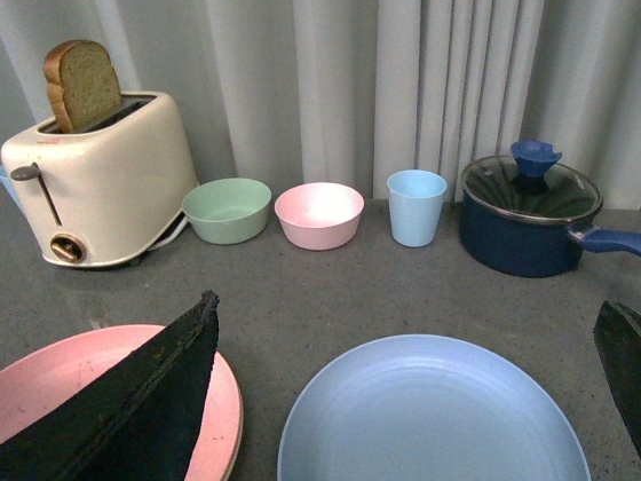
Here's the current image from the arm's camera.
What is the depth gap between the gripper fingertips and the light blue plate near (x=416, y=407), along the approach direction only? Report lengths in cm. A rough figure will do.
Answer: 17 cm
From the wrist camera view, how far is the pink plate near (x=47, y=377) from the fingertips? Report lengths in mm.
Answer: 420 mm
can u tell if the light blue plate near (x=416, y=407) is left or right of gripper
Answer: right
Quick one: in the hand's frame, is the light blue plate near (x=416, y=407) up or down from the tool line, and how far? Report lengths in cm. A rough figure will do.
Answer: down: 27 cm
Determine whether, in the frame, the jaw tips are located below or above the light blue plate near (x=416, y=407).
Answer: above
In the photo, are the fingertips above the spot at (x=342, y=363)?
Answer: yes
